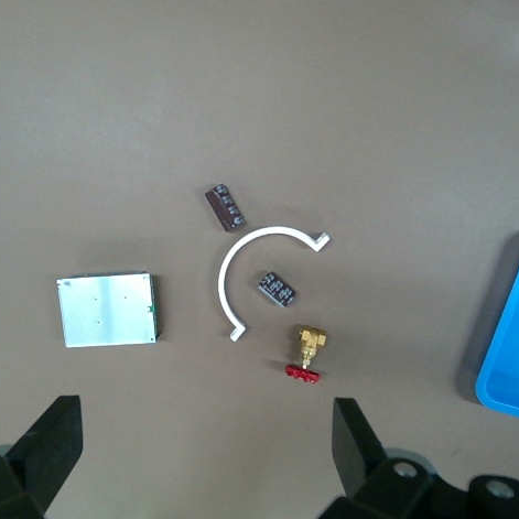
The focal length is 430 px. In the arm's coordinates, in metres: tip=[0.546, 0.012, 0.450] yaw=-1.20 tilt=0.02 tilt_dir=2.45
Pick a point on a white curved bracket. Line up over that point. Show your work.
White curved bracket: at (316, 244)
Where the gripper would land: (232, 271)
Error right in the picture ~ 0.117 m
Error up in the picture ~ 0.039 m
Picture right, in the arm's axes = (cos(yaw), sin(yaw)) = (cos(-1.20), sin(-1.20)) = (0.362, -0.932)
Picture up, in the arm's axes = (-sin(yaw), cos(yaw)) = (0.932, 0.362)
Move = error right * picture right + error up * picture up = 0.117 * (0.362, -0.932) + 0.039 * (0.932, 0.362) = (0.079, -0.095) m
Goal = tip + move = (0.546, 0.012) + (0.079, -0.095) = (0.625, -0.083) m
Length of the move = sqrt(0.079**2 + (-0.095)**2) = 0.124 m
Lined up before the move (within 0.02 m)? 0.124 >= 0.02, so no
